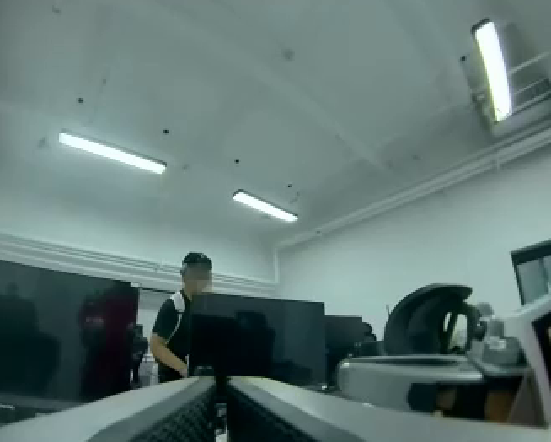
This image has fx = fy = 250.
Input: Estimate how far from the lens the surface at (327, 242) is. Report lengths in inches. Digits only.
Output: 170.3
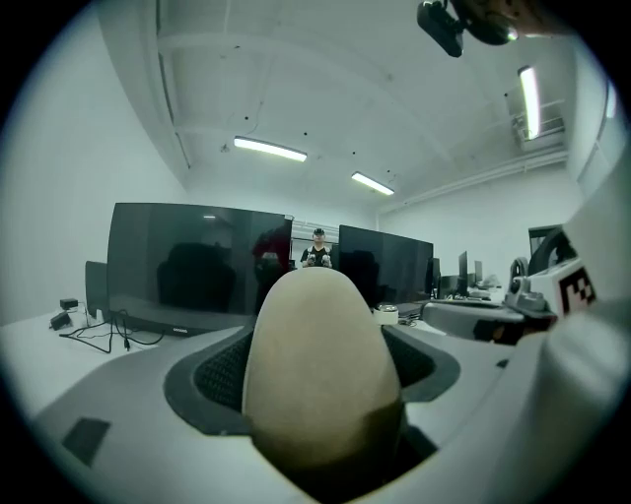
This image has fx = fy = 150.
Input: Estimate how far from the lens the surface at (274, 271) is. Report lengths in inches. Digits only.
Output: 16.2
